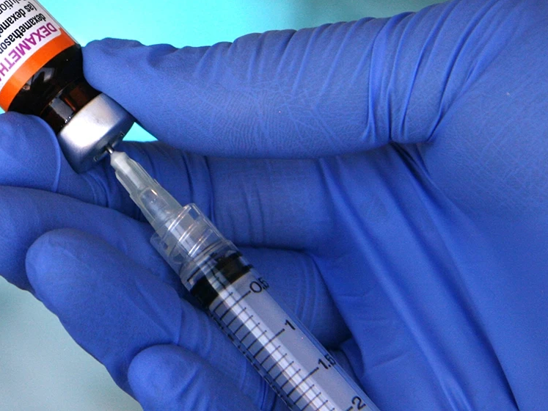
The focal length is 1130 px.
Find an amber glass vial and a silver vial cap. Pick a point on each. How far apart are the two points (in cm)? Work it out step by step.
Amber glass vial: at (20, 54), depth: about 18.8 cm
Silver vial cap: at (94, 131), depth: about 19.4 cm
Offset across the image: about 1.7 cm
Depth offset = 19.4 - 18.8 = 0.6 cm
Straight-line distance = sqrt(offset across the image^2 + depth offset^2) = sqrt(1.7^2 + 0.6^2) = 1.8 cm
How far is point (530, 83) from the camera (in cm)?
18.0
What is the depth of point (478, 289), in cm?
19.6
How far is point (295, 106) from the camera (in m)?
0.20
